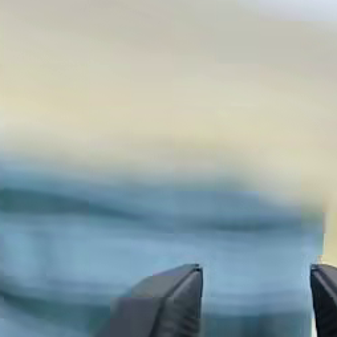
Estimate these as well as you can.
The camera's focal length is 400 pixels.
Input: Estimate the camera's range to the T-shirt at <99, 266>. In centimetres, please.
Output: 18.0
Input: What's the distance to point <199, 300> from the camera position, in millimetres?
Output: 91
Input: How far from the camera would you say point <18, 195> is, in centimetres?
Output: 21.3
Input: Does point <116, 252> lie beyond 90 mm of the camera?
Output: Yes.
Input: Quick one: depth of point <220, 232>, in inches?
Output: 8.0
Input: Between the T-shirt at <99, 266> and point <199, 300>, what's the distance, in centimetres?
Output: 9.6
